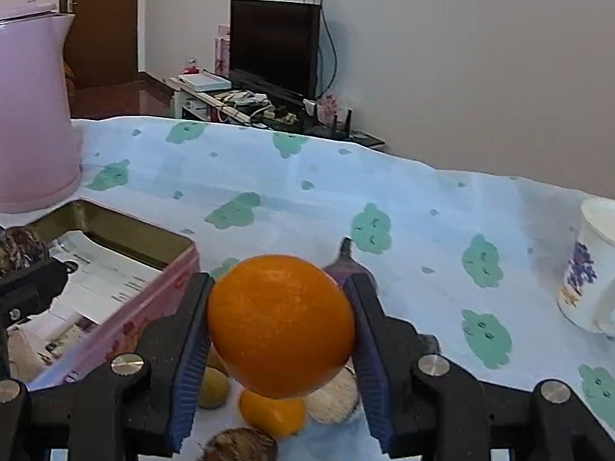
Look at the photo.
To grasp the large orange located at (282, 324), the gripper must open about 3 centimetres.
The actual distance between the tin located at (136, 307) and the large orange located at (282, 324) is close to 19 centimetres.
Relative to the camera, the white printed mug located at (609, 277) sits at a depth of 26 centimetres.
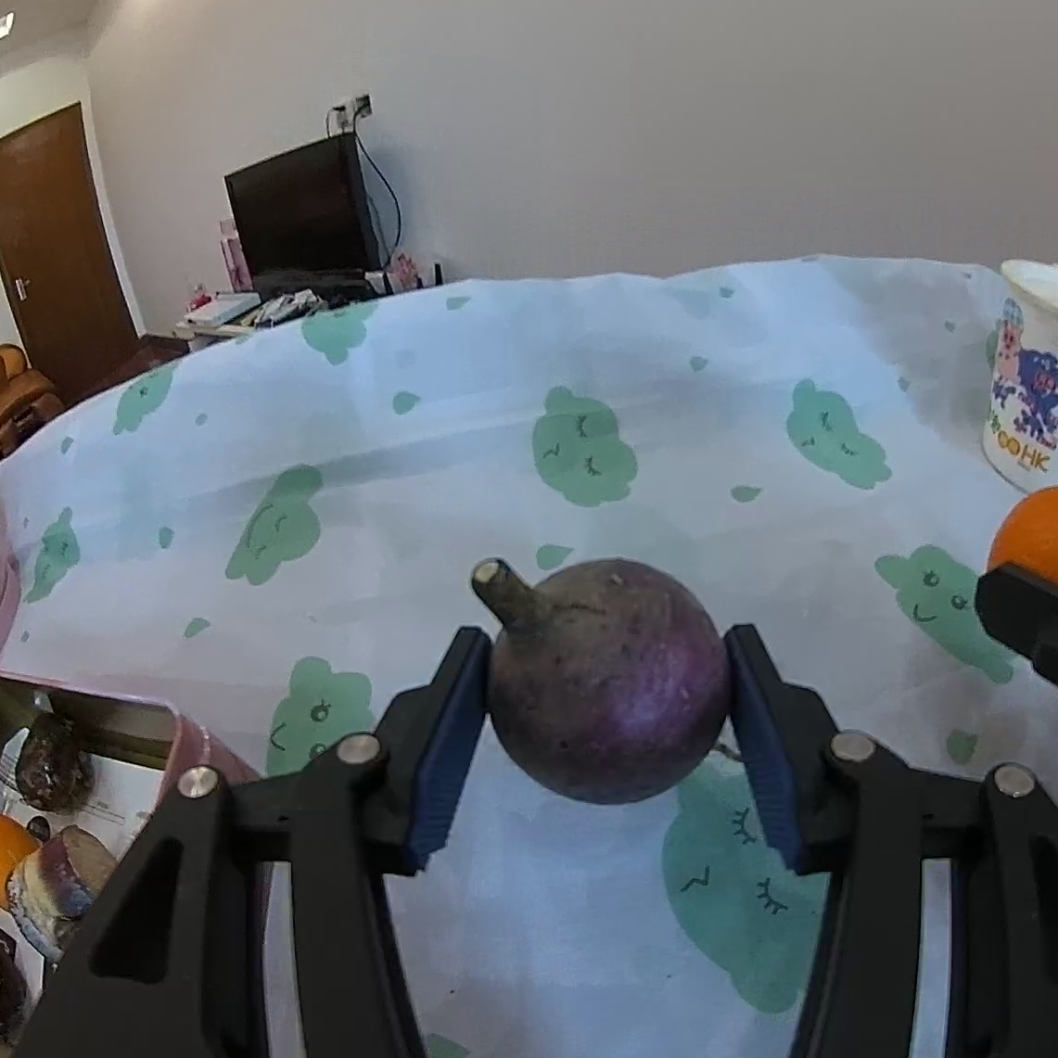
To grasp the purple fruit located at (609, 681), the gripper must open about 5 centimetres.
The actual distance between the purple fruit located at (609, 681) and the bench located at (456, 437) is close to 19 centimetres.
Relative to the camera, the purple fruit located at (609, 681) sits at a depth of 9 centimetres.
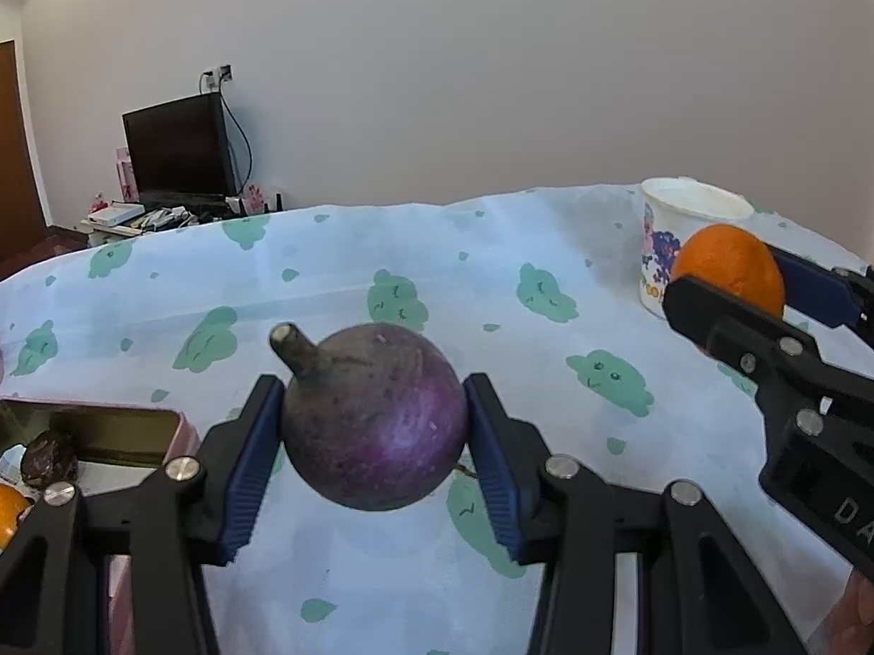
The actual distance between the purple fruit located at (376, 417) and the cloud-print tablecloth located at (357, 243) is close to 27 centimetres.
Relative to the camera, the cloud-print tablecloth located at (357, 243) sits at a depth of 36 centimetres.
